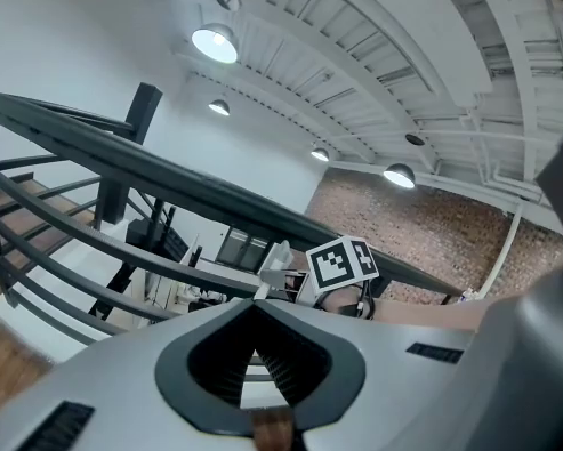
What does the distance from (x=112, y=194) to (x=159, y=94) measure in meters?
0.93

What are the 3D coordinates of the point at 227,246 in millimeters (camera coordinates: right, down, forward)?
(-2205, 876, 6909)

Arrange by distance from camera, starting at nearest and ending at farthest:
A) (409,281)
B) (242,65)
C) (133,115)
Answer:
(409,281)
(133,115)
(242,65)

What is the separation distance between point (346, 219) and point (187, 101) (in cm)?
607.3

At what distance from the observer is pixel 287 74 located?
9.112 ft

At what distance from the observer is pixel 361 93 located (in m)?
2.02

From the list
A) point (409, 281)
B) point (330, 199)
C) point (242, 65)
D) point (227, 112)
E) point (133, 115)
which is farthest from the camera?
point (330, 199)

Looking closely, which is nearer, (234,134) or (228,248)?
(234,134)

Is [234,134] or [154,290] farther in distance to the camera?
[234,134]

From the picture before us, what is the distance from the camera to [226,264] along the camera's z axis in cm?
722.9

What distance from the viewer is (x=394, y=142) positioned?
3.49 metres

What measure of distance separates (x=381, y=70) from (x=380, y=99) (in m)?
0.43

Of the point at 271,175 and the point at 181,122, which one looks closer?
the point at 181,122

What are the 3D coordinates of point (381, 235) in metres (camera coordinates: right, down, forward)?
(2.412, 0.271, 3.930)

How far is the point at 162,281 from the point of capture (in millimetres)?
3304

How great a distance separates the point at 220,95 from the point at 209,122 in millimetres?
967

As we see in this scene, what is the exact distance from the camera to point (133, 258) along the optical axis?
1.010ft

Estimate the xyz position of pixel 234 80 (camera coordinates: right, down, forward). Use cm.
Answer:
(-120.6, -403.4, 373.3)

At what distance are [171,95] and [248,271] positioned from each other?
7.29 m

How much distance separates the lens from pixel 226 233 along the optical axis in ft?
20.70

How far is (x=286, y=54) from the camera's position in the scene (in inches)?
84.49

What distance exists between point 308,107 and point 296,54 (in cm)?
163.8

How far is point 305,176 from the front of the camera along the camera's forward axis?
6.37 metres
